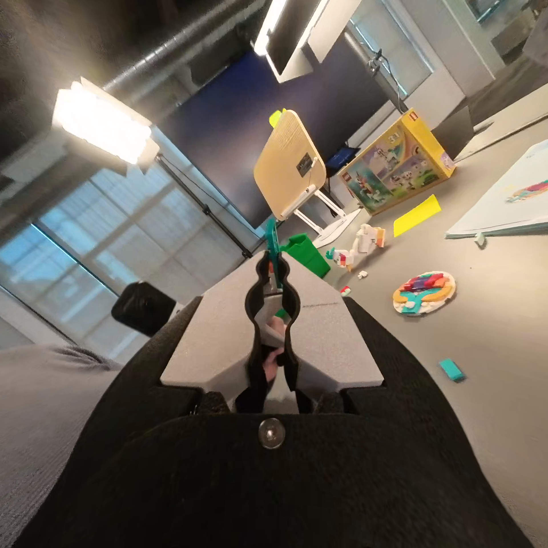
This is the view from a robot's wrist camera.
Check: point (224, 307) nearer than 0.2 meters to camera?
Yes
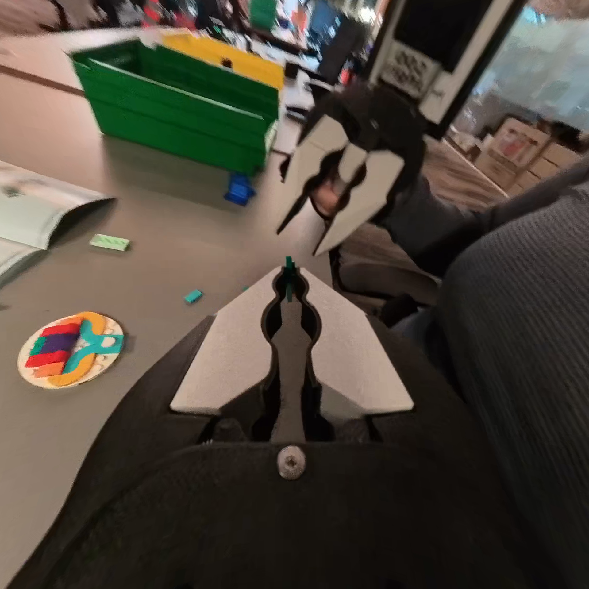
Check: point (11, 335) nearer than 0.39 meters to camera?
Yes
